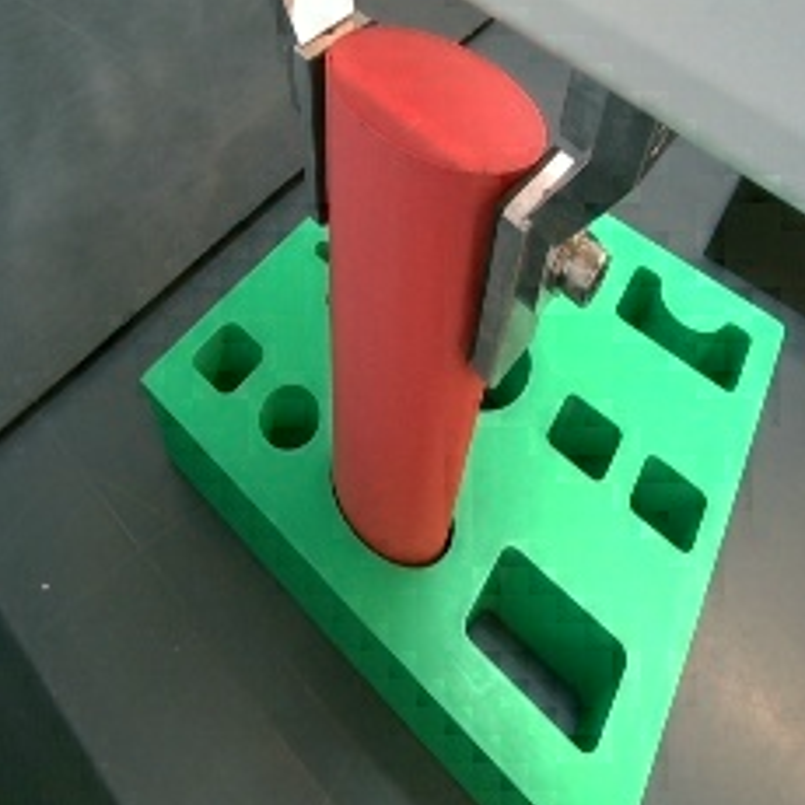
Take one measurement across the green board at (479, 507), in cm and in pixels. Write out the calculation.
True span ≈ 24.4 cm
Endpoints: (337, 638), (719, 288)
Apparent span = √((719 - 337)² + (638 - 288)²) = 518 px
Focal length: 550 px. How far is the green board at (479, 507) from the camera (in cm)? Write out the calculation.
Depth = focal length · true span / apparent span = 550 · 24.4 / 518 = 25.9 cm
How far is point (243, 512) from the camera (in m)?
0.241
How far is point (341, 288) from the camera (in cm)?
14.9
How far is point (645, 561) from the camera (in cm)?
22.0
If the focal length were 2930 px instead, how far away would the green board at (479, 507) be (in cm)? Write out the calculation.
Depth = focal length · true span / apparent span = 2930 · 24.4 / 518 = 138.0 cm
